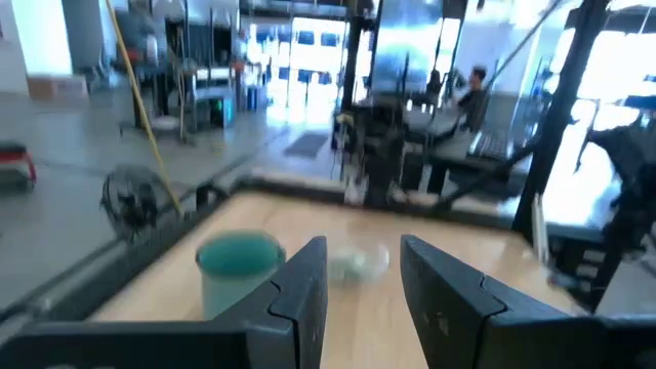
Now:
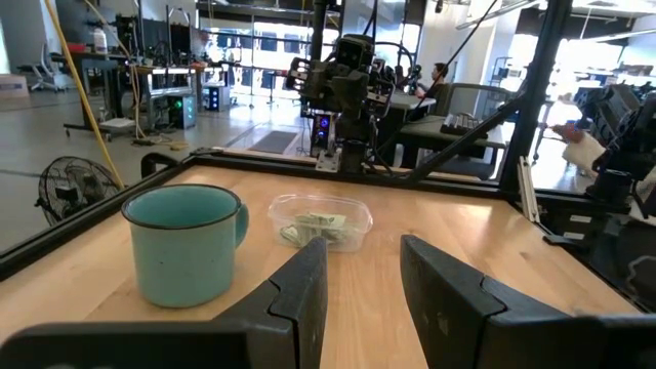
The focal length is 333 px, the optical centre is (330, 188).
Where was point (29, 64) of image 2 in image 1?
[89, 65]
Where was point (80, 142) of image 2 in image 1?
[132, 140]
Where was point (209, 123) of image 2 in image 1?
[247, 123]
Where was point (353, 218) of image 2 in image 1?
[373, 254]
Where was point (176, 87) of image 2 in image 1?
[217, 89]
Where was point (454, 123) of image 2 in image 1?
[480, 148]
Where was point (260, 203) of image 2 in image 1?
[296, 233]
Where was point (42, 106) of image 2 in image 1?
[99, 105]
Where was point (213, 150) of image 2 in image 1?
[257, 176]
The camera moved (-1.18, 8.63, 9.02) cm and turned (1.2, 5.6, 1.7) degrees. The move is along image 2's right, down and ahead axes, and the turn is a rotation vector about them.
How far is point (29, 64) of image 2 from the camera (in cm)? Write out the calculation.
In image 1: (89, 65)
Lens distortion: small
Without the rotation = (89, 65) rotated by (-1.2, -5.6, -1.7) degrees = (34, 71)
Shift in y = 71 - 64 = 7 px, too small to triangulate
Depth ≈ 481.1 cm
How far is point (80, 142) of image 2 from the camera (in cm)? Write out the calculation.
In image 1: (132, 140)
Lens distortion: small
Without the rotation = (132, 140) rotated by (-1.2, -5.6, -1.7) degrees = (84, 151)
Shift in y = 151 - 142 = 9 px, too small to triangulate
Depth ≈ 349.4 cm
